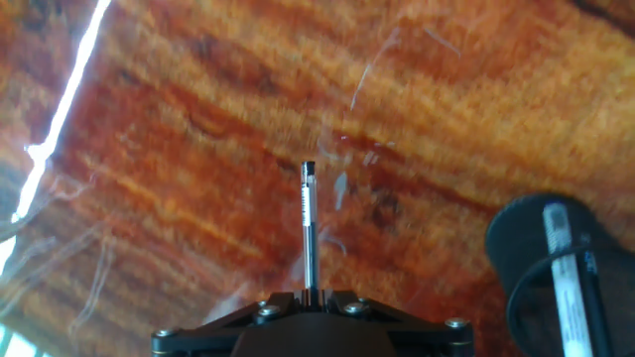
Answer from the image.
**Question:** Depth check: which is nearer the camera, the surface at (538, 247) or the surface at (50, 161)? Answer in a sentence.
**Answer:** The surface at (538, 247) is closer.

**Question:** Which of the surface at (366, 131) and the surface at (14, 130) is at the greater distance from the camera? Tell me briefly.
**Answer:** Probably the surface at (14, 130).

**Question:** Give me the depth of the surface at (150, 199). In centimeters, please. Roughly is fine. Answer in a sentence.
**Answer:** That's 40 cm.

